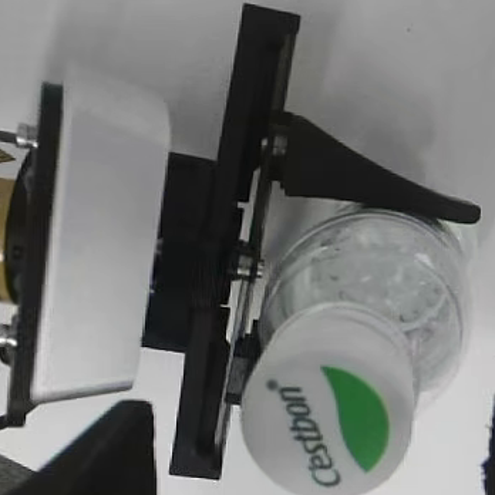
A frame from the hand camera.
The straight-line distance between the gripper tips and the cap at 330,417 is 0.3 inches.
